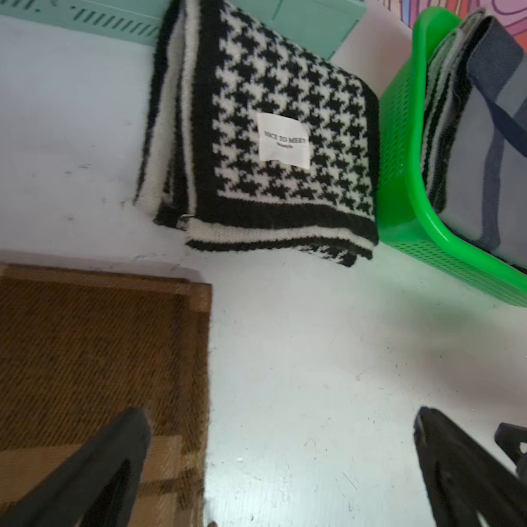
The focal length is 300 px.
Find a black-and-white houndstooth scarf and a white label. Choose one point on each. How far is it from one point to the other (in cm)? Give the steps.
Black-and-white houndstooth scarf: pixel (229, 70), depth ≈ 22.2 cm
White label: pixel (285, 141), depth ≈ 25.2 cm
Offset in the image plane ≈ 5.7 cm
Depth offset = 25.2 - 22.2 = 3.0 cm
Total distance = √(offset in the image plane² + depth offset²) = √(5.7² + 3.0²) = 6.4 cm
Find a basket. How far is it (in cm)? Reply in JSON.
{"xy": [402, 218], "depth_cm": 27.6}
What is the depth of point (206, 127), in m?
0.21
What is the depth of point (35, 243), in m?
0.19
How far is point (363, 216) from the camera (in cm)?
27.6
